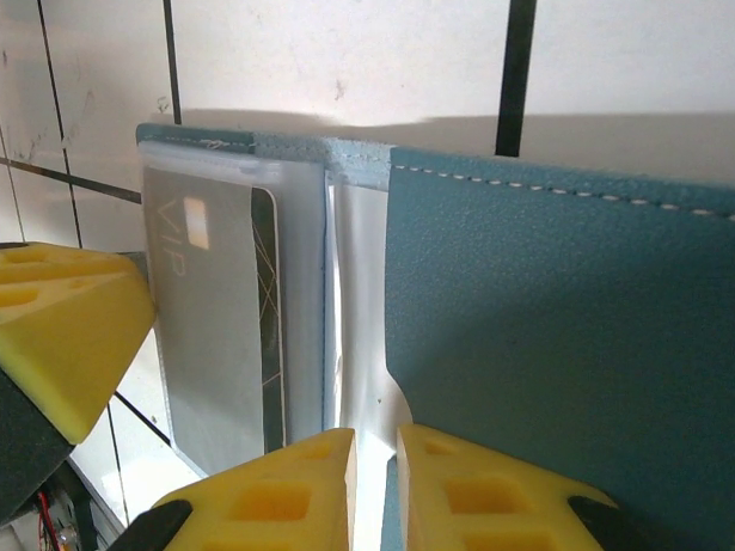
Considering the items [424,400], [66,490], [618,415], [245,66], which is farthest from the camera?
[66,490]

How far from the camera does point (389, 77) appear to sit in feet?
0.269

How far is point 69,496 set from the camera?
308mm

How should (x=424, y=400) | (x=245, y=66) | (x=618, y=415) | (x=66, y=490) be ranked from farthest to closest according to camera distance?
(x=66, y=490) → (x=245, y=66) → (x=424, y=400) → (x=618, y=415)

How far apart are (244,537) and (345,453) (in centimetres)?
2.4

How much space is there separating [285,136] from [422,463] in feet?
0.224

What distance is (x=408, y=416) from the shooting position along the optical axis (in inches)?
3.53

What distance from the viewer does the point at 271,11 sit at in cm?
9.8

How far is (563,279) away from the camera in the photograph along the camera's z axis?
63mm

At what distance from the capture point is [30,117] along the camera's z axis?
220 mm

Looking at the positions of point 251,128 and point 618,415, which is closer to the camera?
point 618,415

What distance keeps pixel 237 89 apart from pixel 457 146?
0.203 ft

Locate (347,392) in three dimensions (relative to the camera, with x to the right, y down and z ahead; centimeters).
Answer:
(-0.4, 2.5, 10.2)

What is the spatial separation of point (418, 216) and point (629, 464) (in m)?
0.046

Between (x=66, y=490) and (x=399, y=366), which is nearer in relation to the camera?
(x=399, y=366)

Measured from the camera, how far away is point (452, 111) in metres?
0.075

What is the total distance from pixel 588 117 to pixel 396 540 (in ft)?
0.300

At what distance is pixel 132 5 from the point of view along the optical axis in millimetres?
135

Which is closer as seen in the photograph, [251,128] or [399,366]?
[399,366]

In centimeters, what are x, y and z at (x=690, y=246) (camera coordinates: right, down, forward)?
(3.6, -0.3, 5.3)

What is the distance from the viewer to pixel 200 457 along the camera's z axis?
132 millimetres

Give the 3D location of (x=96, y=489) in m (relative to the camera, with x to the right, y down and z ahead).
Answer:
(-0.171, 0.135, 0.294)

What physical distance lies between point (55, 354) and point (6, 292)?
22mm
